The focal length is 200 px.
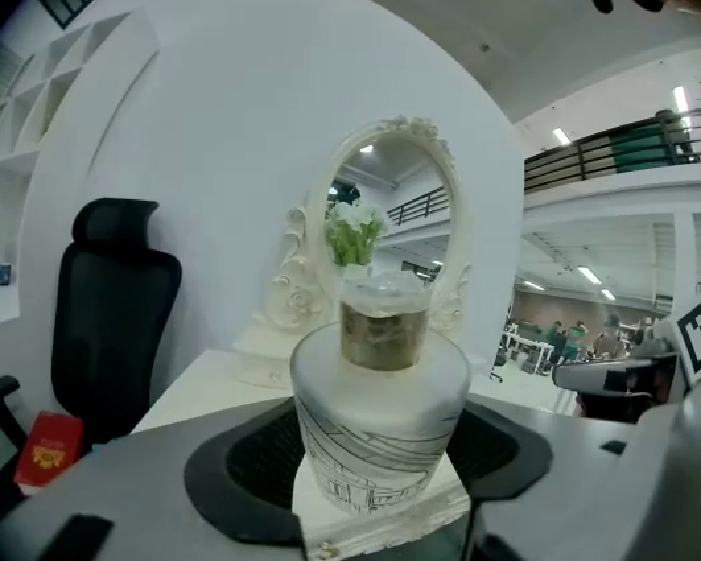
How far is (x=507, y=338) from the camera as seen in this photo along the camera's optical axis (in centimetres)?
406.9

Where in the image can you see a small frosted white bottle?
[376,416]

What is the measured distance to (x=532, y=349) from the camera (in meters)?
3.630

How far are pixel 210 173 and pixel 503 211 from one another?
3.703 ft

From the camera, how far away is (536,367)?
10.780 feet

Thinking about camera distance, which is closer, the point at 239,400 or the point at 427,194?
the point at 239,400

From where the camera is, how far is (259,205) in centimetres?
56.2

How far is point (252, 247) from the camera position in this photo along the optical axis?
1.840ft

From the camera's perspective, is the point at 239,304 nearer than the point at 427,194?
Yes

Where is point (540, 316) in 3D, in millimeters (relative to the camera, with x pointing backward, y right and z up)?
(-3948, 5127, -872)

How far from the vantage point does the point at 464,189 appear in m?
0.614

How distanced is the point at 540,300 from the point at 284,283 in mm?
6279

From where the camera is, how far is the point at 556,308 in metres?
3.835

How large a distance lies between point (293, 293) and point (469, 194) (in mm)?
704

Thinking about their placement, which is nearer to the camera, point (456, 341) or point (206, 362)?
point (206, 362)

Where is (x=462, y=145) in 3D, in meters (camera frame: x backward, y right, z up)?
(-0.633, 0.419, 0.539)

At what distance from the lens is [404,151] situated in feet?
1.952

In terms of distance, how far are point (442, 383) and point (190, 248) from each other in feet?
2.303
